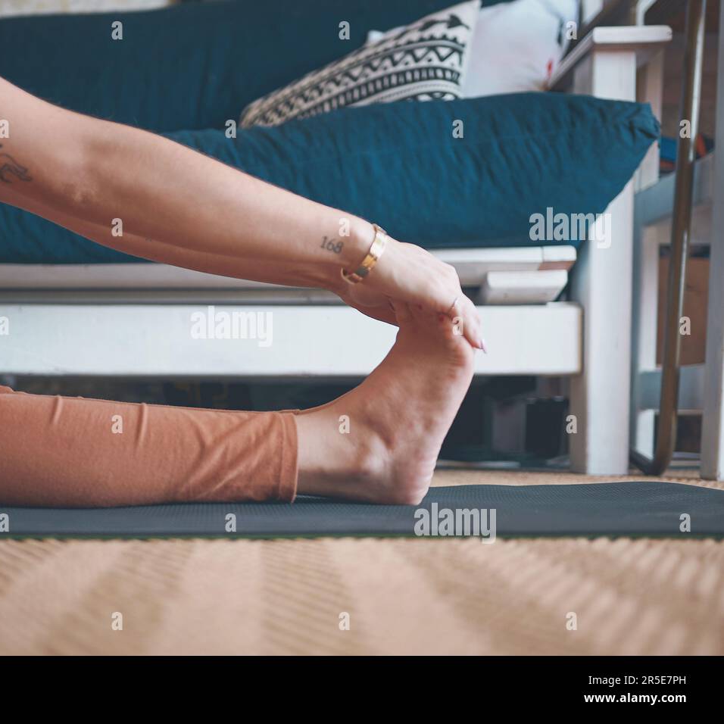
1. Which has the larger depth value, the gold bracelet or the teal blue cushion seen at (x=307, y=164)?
teal blue cushion
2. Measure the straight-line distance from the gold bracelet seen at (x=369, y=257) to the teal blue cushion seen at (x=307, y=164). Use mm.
443
